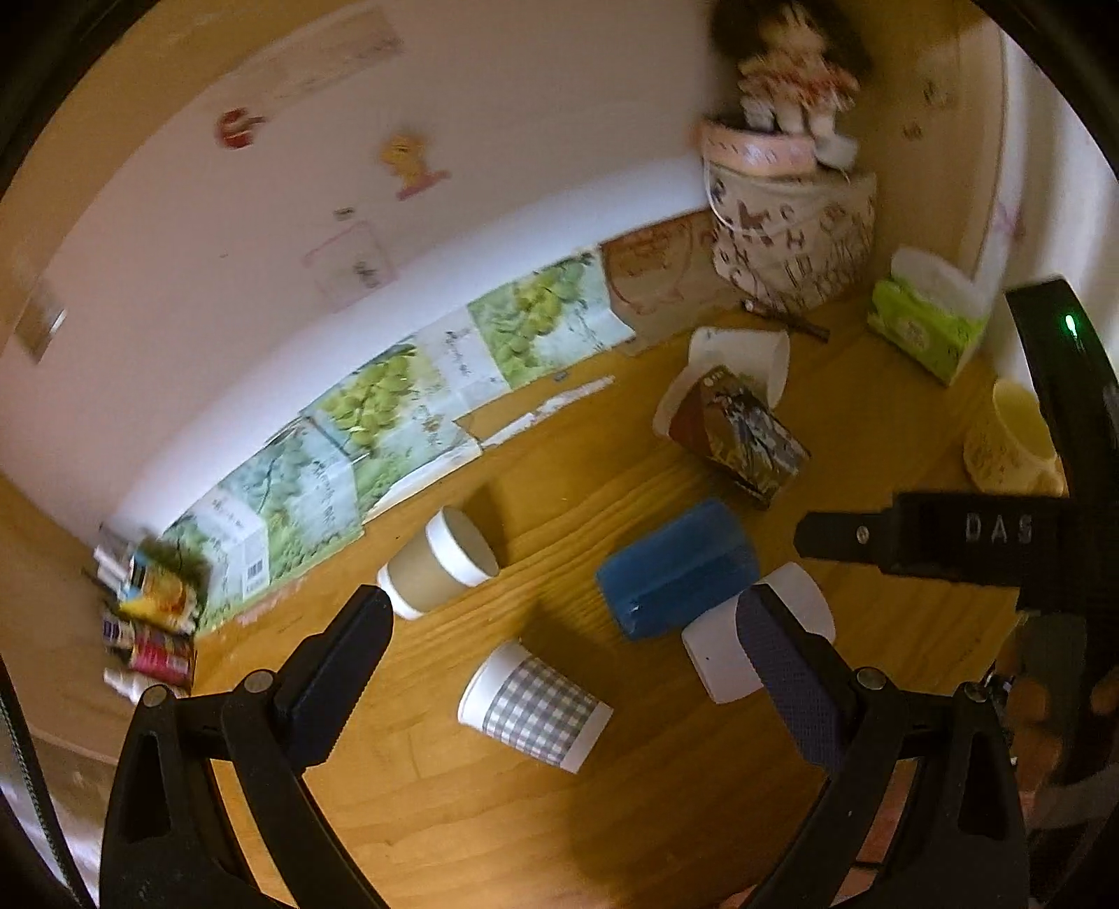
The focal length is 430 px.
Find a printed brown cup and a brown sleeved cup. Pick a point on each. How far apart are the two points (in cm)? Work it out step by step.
Printed brown cup: at (742, 434), depth: about 30.0 cm
Brown sleeved cup: at (438, 574), depth: about 31.2 cm
Gap across the image: about 25.2 cm
Depth gap = 31.2 - 30.0 = 1.2 cm
Distance = sqrt(gap across the image^2 + depth gap^2) = sqrt(25.2^2 + 1.2^2) = 25.2 cm
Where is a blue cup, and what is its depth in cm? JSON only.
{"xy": [679, 570], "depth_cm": 26.7}
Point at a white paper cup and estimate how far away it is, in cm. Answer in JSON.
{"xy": [749, 354], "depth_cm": 34.0}
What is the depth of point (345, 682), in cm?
8.2
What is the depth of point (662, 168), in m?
0.381
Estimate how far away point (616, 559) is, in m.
0.285
